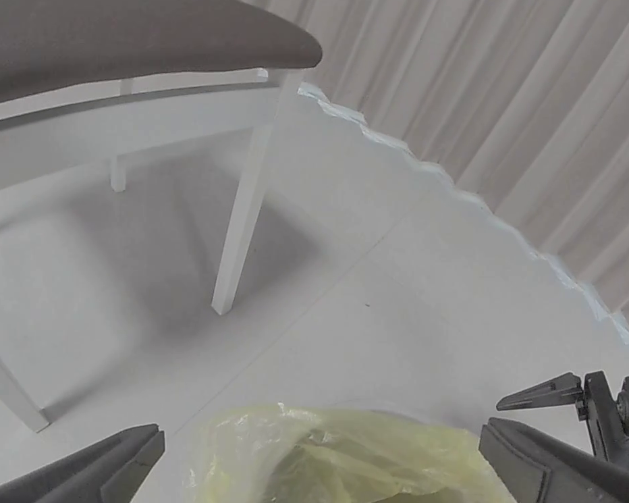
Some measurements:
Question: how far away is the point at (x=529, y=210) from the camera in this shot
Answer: 47.2 in

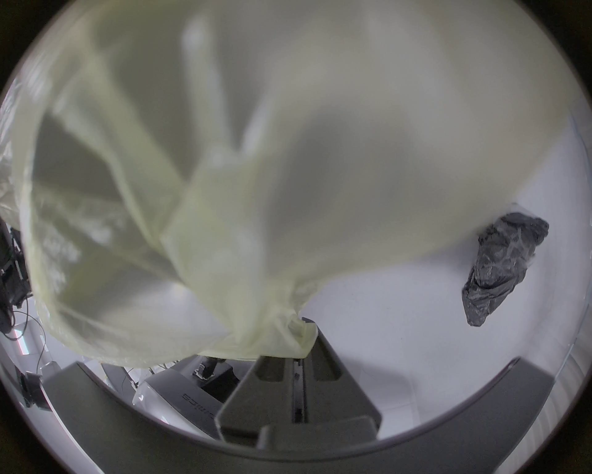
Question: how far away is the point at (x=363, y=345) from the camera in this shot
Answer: 9.0 in

